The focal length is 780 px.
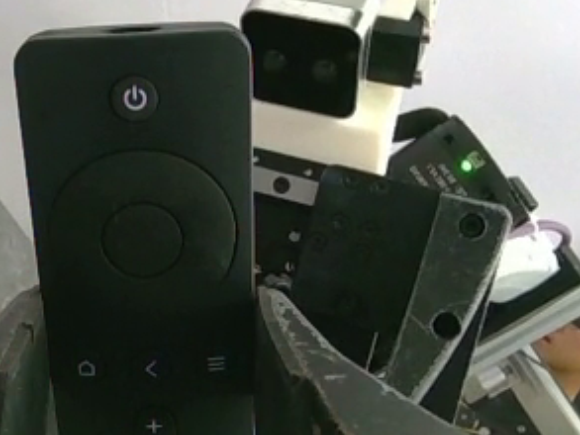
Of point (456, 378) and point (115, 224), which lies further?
point (456, 378)

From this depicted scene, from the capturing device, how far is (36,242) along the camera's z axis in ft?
0.418

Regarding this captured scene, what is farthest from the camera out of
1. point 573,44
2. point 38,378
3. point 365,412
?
point 573,44

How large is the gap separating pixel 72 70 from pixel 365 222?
0.159 m

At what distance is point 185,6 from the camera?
30.00 inches

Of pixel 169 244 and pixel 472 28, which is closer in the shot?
pixel 169 244

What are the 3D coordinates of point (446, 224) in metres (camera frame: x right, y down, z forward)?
(0.048, 0.002, 0.254)

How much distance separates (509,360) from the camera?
3.774 feet

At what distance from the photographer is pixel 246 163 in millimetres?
131

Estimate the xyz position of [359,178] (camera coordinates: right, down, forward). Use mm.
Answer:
(22, -13, 267)

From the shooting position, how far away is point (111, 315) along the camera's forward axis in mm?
134

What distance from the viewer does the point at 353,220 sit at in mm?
266

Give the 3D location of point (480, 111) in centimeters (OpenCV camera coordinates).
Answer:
(19.2, -11.0, 83.9)

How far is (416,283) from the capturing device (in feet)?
0.809

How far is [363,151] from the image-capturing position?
28.3 cm

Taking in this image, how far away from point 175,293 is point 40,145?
1.36 inches

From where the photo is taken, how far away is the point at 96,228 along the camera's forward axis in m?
0.128

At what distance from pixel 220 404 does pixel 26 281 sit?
0.602 metres

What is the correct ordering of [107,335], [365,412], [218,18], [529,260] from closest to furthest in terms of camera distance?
[365,412], [107,335], [529,260], [218,18]

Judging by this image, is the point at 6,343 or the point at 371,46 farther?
the point at 371,46

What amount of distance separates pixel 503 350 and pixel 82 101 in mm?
839

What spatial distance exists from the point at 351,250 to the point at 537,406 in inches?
37.87

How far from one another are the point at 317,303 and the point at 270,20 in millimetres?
96
